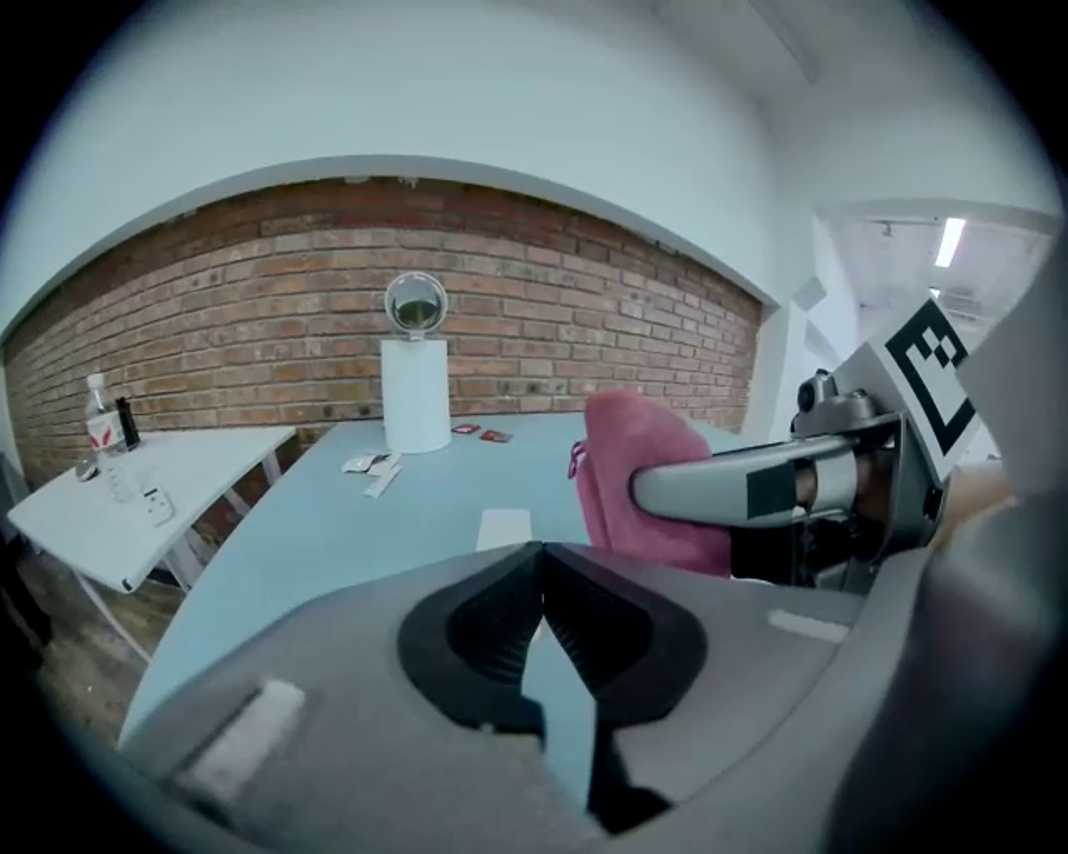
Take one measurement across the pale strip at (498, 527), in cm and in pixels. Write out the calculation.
Real span ≈ 6.2 cm
Opposite edges: (479, 531), (530, 521)
Span in the image = √((530 − 479)² + (531 − 521)²) = 52 px
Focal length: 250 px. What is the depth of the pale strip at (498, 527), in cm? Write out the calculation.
Distance = focal length × real span ÷ span in the image = 250 × 6.2 ÷ 52 = 29.8 cm
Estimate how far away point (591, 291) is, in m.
0.784
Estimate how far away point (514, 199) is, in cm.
61.4
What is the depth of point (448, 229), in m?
0.580
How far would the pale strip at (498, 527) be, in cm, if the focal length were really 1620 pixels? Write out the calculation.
Distance = focal length × real span ÷ span in the image = 1620 × 6.2 ÷ 52 = 193.2 cm
